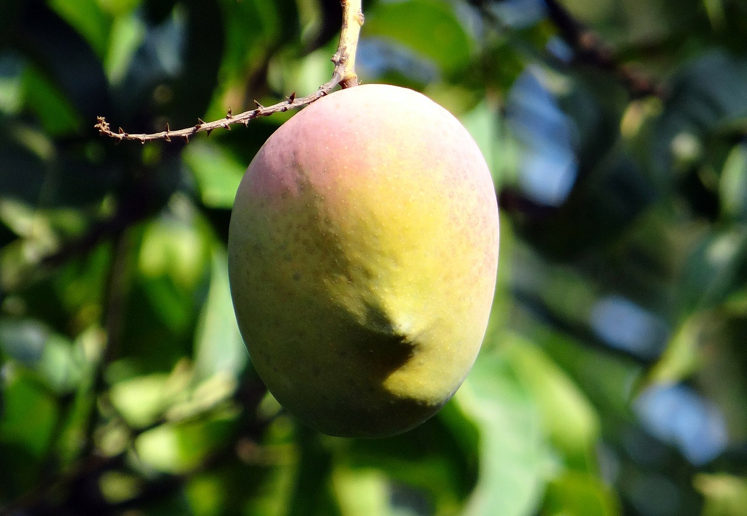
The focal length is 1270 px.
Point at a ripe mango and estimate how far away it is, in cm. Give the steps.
Pixel: (366, 261)
Edge pixels: (351, 433), (378, 84)
Size in the image = √((378 - 351)² + (433 - 84)²) = 350 px
True size ≈ 10.0 cm
Depth = focal length × true size / size in the image = 1270 × 10.0 / 350 = 36.3 cm
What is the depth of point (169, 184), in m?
0.526
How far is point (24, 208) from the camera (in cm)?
52.8
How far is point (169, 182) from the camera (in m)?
0.526
